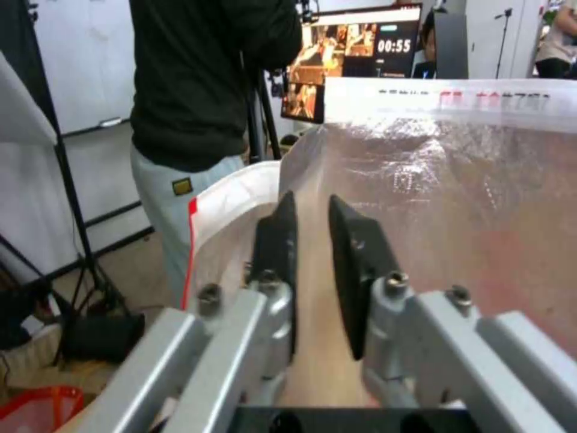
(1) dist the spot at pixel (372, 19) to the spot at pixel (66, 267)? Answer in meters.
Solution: 2.459m
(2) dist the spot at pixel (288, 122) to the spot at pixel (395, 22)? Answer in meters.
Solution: 0.688m
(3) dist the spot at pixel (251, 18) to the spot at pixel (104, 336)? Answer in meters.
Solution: 1.526m
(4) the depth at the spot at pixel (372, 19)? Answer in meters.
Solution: 1.145m
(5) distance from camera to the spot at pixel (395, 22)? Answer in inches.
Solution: 43.0in
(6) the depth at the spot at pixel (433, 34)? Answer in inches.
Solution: 57.9in
